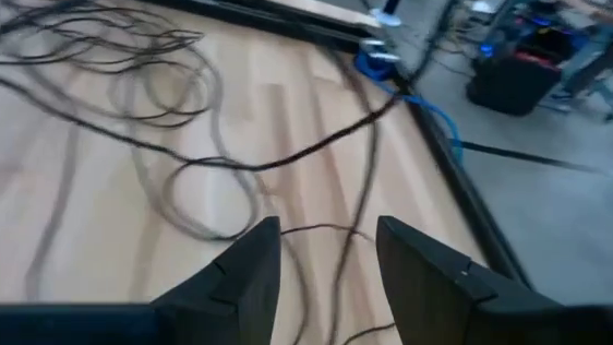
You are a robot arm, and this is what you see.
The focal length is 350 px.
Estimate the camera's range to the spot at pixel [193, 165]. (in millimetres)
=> 315 mm
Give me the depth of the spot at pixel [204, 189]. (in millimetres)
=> 301 mm
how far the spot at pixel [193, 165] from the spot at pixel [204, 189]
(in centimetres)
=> 2.9 cm
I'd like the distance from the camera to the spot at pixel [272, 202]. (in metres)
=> 0.315 m
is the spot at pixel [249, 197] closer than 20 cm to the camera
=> no
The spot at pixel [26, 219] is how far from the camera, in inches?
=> 9.2 in
